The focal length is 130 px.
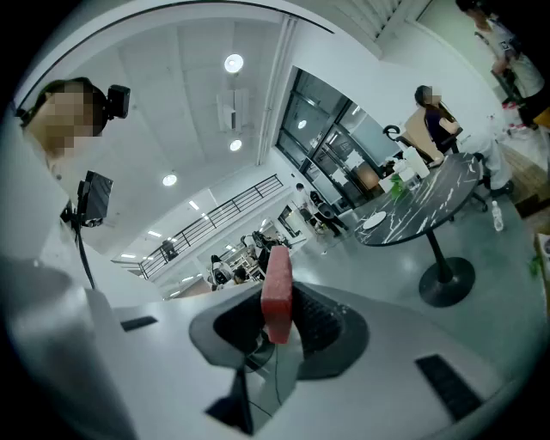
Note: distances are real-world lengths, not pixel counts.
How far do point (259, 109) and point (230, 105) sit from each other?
3.672ft

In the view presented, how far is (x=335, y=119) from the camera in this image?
9.647 ft

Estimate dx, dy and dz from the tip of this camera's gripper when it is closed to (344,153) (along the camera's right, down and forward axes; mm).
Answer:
(1985, -2042, 3358)

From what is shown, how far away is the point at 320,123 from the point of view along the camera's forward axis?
346.5 centimetres

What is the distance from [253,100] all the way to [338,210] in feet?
17.725

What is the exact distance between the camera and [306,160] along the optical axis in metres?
4.779

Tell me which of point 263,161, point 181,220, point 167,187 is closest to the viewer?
point 167,187

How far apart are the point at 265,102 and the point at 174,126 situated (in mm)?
3151

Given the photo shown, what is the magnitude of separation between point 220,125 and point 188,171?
7.656 feet

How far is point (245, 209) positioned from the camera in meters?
5.195

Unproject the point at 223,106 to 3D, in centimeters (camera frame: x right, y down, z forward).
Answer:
(-171.4, -347.6, 311.4)

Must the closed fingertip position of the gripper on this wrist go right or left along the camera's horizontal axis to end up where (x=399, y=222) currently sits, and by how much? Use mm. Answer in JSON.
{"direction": "right", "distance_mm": 510}

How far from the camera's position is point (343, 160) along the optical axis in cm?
363.2

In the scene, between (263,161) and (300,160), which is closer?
(300,160)

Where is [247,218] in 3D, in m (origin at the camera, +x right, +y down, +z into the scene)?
(-1.285, -0.001, 5.128)

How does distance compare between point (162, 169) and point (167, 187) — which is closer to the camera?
point (162, 169)

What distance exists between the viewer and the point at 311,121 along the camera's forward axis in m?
3.638

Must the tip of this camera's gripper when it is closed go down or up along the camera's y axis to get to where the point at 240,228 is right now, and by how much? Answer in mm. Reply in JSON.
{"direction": "down", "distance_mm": 331}

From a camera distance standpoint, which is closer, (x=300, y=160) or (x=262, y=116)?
(x=262, y=116)

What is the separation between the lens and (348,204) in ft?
14.594

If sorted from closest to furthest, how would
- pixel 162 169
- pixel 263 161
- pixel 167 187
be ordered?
1. pixel 162 169
2. pixel 167 187
3. pixel 263 161

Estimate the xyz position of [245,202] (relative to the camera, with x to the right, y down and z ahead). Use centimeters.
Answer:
(-146.6, -71.3, 552.3)

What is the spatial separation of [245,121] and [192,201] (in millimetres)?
4146

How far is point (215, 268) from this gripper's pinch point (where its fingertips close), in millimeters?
2909

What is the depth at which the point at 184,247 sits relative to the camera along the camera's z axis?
4579mm

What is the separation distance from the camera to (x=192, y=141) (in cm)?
387.4

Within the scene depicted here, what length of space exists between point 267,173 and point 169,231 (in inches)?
212.83
